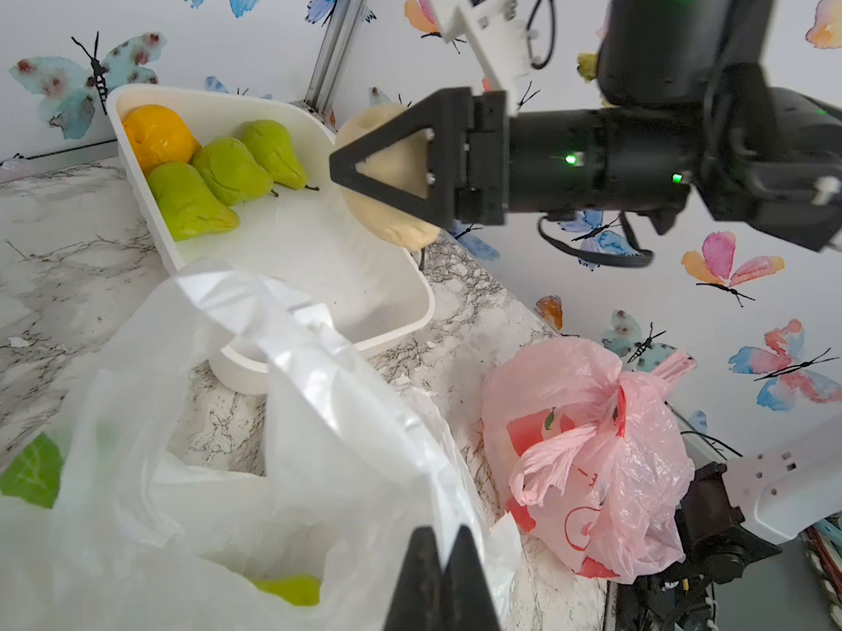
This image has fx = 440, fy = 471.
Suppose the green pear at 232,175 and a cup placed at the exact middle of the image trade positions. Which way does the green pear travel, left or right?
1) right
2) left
1
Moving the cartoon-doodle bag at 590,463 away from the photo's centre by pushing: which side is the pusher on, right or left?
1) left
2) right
1
